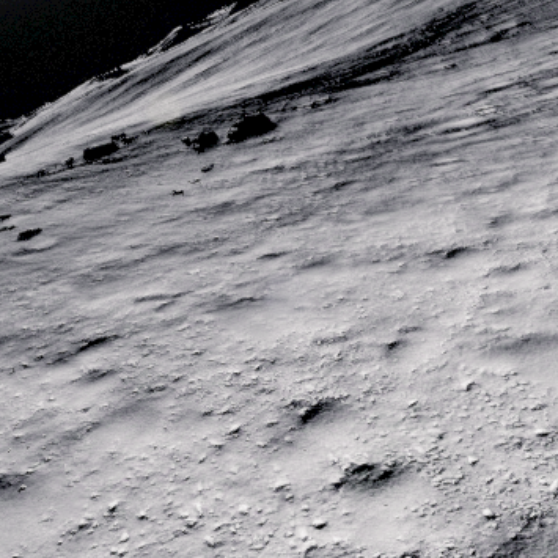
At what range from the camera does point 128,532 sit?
15.1 ft

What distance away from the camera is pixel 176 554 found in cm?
435

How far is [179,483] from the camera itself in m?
5.03

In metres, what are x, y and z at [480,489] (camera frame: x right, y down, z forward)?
(1.48, 1.53, 4.36)

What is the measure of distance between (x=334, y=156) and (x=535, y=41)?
13905 millimetres

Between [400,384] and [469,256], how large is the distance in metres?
3.42

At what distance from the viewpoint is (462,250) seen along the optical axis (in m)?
8.62

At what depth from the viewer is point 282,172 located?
16.7m

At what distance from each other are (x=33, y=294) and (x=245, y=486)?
25.6ft

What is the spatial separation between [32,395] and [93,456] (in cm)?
201

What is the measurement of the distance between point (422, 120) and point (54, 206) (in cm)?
1423

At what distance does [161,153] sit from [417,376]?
66.3 feet

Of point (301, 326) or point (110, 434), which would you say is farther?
point (301, 326)

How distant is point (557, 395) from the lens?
16.8 feet

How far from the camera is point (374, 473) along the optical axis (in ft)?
15.5

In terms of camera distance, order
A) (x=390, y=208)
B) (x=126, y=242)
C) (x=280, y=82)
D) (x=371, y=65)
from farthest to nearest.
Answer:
(x=280, y=82), (x=371, y=65), (x=126, y=242), (x=390, y=208)

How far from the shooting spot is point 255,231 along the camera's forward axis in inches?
462

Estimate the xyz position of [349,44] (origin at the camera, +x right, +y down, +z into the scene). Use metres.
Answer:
(5.68, -18.71, 38.51)

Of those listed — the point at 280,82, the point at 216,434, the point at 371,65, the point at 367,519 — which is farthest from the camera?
the point at 280,82

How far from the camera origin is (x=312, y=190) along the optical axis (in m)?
14.0

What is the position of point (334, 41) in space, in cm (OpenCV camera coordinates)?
(499, -2131, 4310)

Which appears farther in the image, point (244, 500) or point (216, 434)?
point (216, 434)

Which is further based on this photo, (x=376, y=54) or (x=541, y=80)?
(x=376, y=54)
